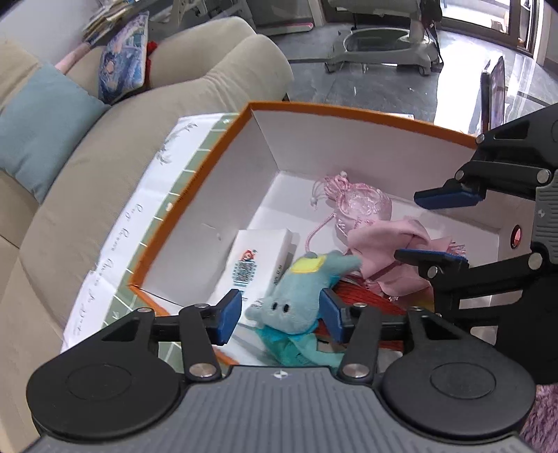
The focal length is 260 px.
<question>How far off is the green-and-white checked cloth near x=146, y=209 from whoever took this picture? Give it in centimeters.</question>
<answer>about 39.1 cm</answer>
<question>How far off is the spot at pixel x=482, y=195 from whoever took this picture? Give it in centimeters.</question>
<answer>about 10.8 cm</answer>
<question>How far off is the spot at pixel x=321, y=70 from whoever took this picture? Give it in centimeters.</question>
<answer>about 112.2 cm</answer>
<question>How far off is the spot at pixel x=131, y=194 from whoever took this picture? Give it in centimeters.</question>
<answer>about 44.0 cm</answer>
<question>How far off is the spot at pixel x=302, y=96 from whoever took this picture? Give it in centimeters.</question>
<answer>about 105.3 cm</answer>
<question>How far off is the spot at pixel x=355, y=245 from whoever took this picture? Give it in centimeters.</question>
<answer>about 20.6 cm</answer>
